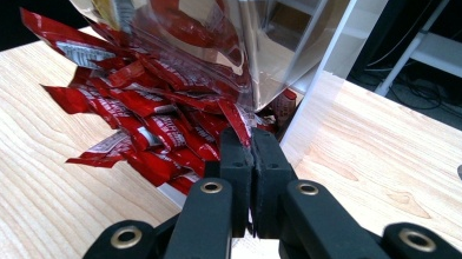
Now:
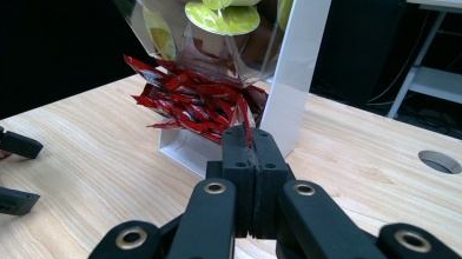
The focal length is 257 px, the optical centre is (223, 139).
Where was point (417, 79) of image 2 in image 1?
[422, 46]
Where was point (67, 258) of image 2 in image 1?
out of view
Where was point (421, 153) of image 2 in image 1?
[459, 168]
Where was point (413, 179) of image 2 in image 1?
[455, 211]
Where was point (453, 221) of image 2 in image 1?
out of view
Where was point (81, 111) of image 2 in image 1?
[8, 79]
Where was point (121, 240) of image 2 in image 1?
on the gripper
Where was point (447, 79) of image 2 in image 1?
[452, 48]
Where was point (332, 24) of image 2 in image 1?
out of view
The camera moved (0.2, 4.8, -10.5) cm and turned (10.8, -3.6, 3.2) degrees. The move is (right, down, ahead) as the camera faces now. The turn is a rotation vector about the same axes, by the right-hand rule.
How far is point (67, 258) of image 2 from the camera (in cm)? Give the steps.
Match in image 1: out of view, so can't triangulate
Depth: about 21.9 cm
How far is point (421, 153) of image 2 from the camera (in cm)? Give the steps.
Match in image 1: (459, 168)
Lens distortion: small
Corrected for the turn = (459, 168) rotated by (-10.8, 3.6, -3.2) degrees = (503, 207)
Parallax in x = 503 - 421 = 82 px
Pixels from centre = 503 - 223 = 280 px
Depth = (focal length * move right - pixels from centre * move ahead) / parallax = (257 * 0.2 - 280 * (-10.5)) / 82 = (51.4 - (-2940)) / 82 = 2991.4 / 82 = 36.5 cm
